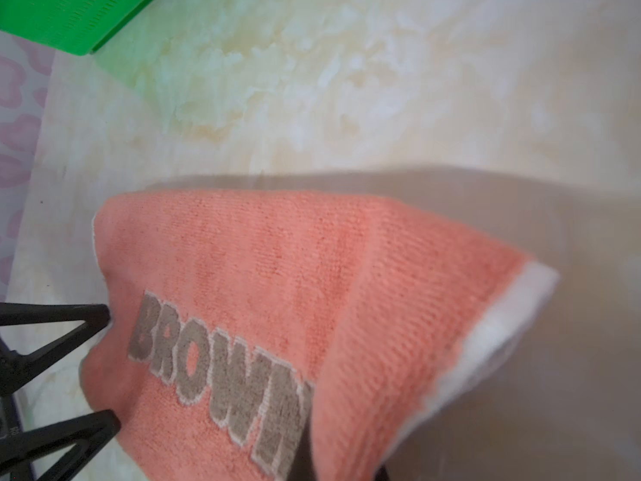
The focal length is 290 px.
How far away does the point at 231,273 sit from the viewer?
135 mm

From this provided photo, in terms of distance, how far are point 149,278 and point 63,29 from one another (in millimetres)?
262

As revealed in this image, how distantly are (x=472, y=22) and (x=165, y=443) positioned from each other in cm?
20.9

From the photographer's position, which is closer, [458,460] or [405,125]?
[458,460]

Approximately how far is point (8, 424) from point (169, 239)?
407mm

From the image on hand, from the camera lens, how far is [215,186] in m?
0.175

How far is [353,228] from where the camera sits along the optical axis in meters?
0.096

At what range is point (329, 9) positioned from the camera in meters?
0.136

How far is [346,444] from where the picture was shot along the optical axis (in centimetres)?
7.0

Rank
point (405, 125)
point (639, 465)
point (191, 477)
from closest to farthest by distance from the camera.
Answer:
point (639, 465)
point (405, 125)
point (191, 477)

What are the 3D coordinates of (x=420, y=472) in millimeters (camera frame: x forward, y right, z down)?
(90, 32, 70)

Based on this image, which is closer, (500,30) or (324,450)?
(324,450)

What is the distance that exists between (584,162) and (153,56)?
0.298m

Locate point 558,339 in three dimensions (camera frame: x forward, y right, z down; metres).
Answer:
(0.073, 0.063, 0.025)

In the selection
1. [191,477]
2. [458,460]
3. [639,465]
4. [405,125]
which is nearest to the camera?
[639,465]

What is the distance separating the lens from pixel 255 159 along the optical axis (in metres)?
0.156

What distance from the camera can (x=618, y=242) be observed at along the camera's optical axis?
68mm

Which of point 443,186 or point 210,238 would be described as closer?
point 443,186

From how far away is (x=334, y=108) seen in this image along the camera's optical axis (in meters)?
0.127

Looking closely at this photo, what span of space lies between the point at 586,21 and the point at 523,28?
15 millimetres

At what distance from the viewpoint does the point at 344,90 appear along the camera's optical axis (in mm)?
125

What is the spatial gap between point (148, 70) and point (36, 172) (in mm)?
366

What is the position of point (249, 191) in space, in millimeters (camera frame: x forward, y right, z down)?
(136, -32, -21)
